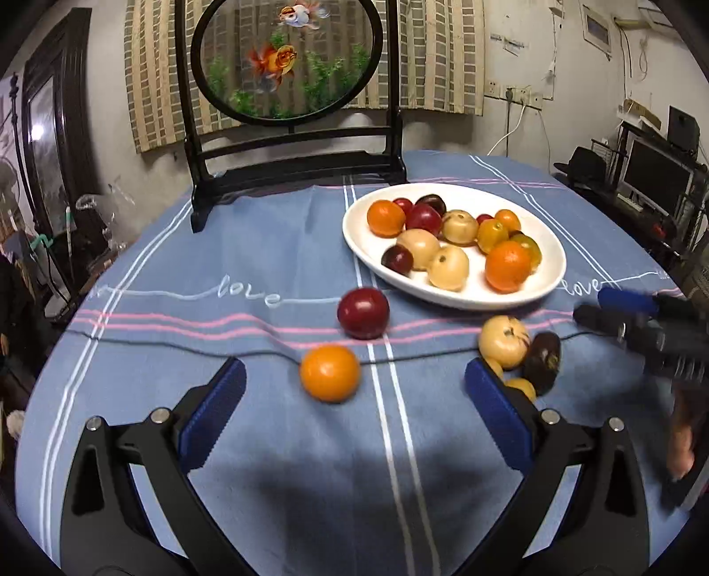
(1) Measure the straight-line distance from the point at (231, 221) to the pale yellow round fruit at pixel (504, 342). No need to be exact. Spell it out.
Solution: Three hundred seventy-eight millimetres.
(2) Work out how far the white oval ceramic plate at pixel (465, 297) is from the camera's viewpoint. No need to be exact. Spell it out.
Solution: One hundred eighty-eight millimetres.
(3) Please tell me the depth of the round goldfish panel at pixel (288, 58) as seen from the camera. No need to be exact. Spell it out.
Solution: Three hundred three millimetres.
(4) how much further back is the point at (400, 97) compared to the blue striped tablecloth at pixel (266, 399)
No need to be exact. Spell it out.
Solution: Six hundred sixty-two millimetres.
(5) What depth would a depth sensor at the camera report for the pale yellow round fruit at pixel (504, 342)? No need to be exact. Spell it out.
Solution: One hundred sixty-eight millimetres.
(6) At what distance from the camera does the glossy dark red plum at pixel (364, 313) appear? No need to be exact. Spell it out.
Solution: One hundred ninety-four millimetres.
(7) Has the dark purple wrinkled fruit at pixel (542, 357) got more than 90 millimetres of space between it and the camera?
Solution: Yep.
